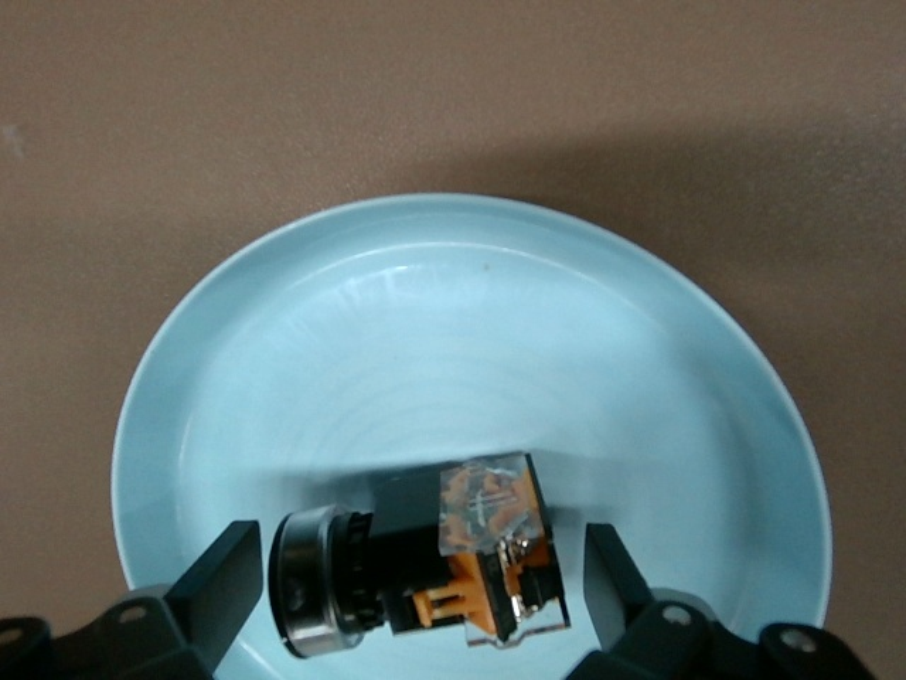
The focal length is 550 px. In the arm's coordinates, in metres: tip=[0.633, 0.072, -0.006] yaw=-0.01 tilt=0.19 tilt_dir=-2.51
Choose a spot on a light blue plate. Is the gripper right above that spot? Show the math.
Light blue plate: pixel (394, 332)
Going straight down, the gripper lands at: (423, 553)
Offset right in the image ≈ -0.004 m
Offset up in the image ≈ 0.069 m
Image right, in the arm's axes = (cos(yaw), sin(yaw)) = (cos(-0.01), sin(-0.01)) = (1.000, -0.010)
Image up, in the arm's axes = (-sin(yaw), cos(yaw)) = (0.010, 1.000)
Move = offset right × image right + offset up × image up = -0.004 × (1.000, -0.010) + 0.069 × (0.010, 1.000) = (-0.003, 0.069) m
Goal = tip + move = (0.633, 0.072) + (-0.003, 0.069) = (0.630, 0.141) m
Distance to move = √((-0.003)² + 0.069²) = 0.069 m
Lined up (within 0.02 m)? 0.069 ≥ 0.02, so no
